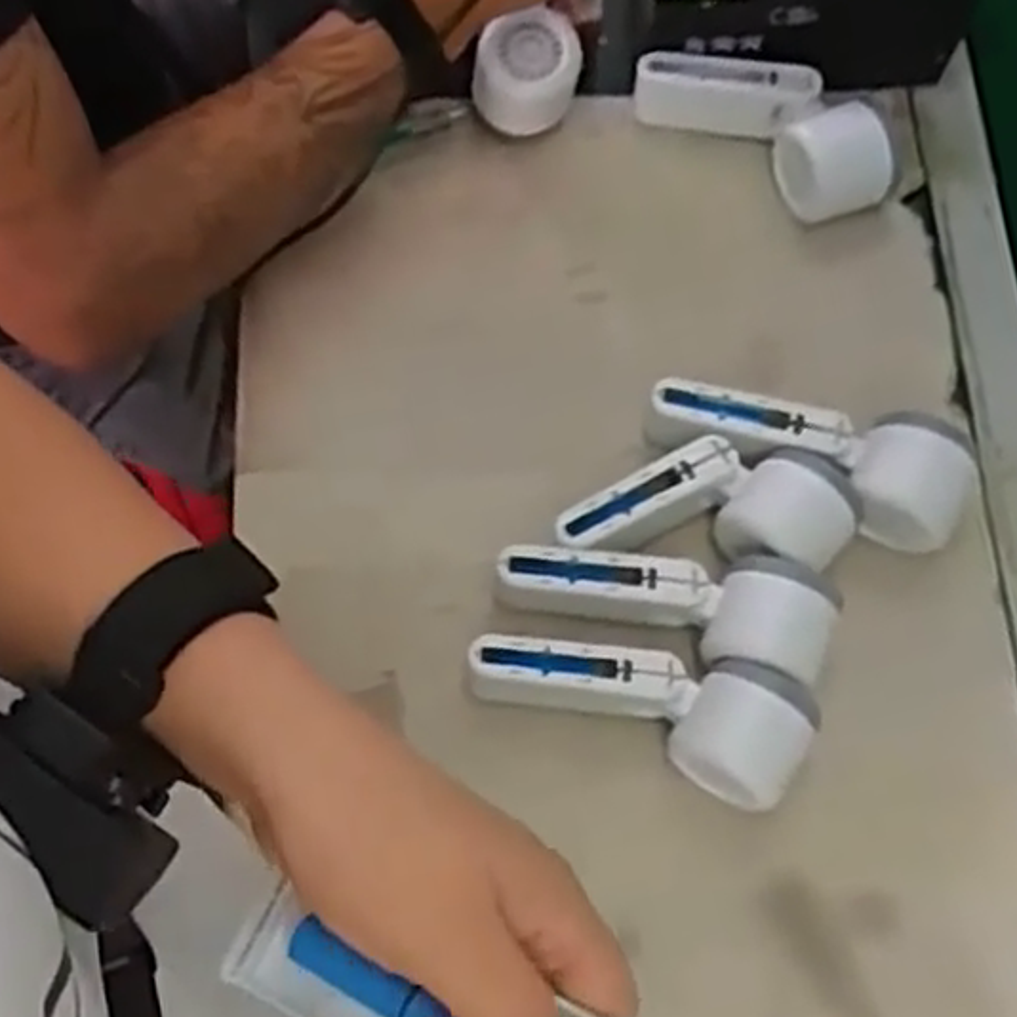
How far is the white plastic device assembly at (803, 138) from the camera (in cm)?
75.2
